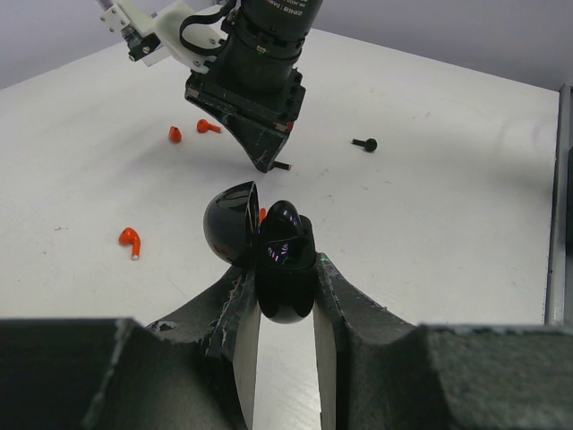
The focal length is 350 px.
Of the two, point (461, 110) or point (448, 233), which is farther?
point (461, 110)

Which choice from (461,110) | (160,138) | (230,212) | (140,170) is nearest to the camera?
(230,212)

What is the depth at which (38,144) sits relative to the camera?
410 millimetres

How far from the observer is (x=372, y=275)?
0.31m

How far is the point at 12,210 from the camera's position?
33.9cm

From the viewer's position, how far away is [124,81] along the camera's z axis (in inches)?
20.54

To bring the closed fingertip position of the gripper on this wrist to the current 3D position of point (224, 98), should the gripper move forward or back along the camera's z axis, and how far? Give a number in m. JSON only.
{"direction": "forward", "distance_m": 0.149}

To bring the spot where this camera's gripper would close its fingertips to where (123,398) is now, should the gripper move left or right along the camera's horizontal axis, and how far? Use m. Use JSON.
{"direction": "left", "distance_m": 0.017}

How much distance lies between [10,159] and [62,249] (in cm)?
16.6

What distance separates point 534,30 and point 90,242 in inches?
28.02

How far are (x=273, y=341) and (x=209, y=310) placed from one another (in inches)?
7.50

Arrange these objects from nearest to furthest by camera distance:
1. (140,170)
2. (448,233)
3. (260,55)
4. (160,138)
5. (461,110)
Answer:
(260,55)
(448,233)
(140,170)
(160,138)
(461,110)

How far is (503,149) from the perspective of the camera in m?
0.45

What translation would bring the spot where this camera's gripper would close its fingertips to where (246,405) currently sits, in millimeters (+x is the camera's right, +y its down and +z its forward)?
(-12, 36, -49)

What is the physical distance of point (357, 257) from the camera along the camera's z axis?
0.32 m

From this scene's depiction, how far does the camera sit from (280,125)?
0.31 meters

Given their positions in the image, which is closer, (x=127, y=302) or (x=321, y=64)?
(x=127, y=302)

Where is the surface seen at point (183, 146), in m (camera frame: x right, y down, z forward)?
(-0.124, -0.086, 0.420)

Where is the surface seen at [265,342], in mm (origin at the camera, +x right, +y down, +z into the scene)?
(-16, 93, 262)

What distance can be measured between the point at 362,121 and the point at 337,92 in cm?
8.1

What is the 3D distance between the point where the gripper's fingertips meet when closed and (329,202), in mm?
226

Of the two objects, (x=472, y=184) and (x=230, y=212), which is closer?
(x=230, y=212)

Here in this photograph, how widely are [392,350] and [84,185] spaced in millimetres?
399

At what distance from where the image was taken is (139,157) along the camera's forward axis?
0.40 metres

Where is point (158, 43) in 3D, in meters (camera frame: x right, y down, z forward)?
(-0.107, -0.147, 0.292)

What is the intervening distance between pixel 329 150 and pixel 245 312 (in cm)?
35.8

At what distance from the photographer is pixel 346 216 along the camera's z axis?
356mm
